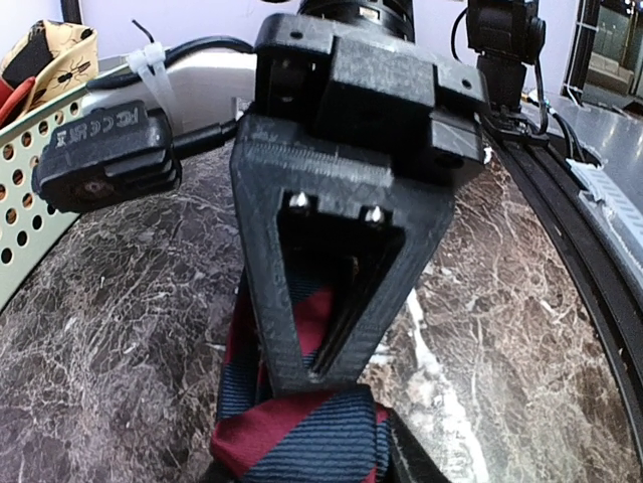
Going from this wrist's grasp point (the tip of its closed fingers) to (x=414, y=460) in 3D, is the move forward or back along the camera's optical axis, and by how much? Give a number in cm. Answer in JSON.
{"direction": "back", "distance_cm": 3.0}

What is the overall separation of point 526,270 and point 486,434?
99 mm

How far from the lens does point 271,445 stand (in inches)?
2.65

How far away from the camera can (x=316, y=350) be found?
0.106 meters

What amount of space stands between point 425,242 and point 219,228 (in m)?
0.126

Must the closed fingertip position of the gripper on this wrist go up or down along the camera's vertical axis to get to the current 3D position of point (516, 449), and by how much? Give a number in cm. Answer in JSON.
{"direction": "down", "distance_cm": 1.9}

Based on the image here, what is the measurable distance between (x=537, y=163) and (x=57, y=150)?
0.349 meters

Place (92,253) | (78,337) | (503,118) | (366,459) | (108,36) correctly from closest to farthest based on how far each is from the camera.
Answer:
(366,459), (78,337), (92,253), (503,118), (108,36)

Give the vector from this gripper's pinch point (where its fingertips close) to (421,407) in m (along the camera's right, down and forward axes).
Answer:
(0.037, 0.005, 0.018)

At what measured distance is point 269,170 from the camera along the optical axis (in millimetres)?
90

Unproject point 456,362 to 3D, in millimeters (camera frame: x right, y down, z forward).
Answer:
(57, 48, 124)

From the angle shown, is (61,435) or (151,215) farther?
(151,215)

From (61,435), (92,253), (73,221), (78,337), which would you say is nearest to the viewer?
(61,435)

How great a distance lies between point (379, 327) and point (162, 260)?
12.4 centimetres

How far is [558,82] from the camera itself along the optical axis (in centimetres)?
49.8

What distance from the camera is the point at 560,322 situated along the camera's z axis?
0.134 meters

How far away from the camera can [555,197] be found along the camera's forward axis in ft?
0.721

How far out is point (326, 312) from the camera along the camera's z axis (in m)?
0.118

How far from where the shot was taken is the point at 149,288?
0.506 ft

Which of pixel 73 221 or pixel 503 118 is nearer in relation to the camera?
pixel 73 221

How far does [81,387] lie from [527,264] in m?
0.226

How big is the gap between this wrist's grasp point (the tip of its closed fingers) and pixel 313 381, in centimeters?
1.5

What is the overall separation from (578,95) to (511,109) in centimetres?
32.7

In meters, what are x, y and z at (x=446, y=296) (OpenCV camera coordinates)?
(0.062, 0.025, 0.151)

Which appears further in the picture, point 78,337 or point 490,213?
point 490,213

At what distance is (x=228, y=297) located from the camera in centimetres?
15.1

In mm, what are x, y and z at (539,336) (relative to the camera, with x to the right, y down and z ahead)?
(102, 42, 129)
